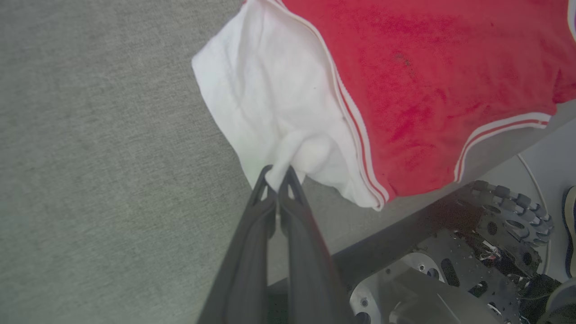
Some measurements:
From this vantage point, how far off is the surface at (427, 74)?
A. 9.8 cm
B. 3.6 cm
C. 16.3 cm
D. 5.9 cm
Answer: C
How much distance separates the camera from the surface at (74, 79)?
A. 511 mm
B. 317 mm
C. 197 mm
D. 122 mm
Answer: D
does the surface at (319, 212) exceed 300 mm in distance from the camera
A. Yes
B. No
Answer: B
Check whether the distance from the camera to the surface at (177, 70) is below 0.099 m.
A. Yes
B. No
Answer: B
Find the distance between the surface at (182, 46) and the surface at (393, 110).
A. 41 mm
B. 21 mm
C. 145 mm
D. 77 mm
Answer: C
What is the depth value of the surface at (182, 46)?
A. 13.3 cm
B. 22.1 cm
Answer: A
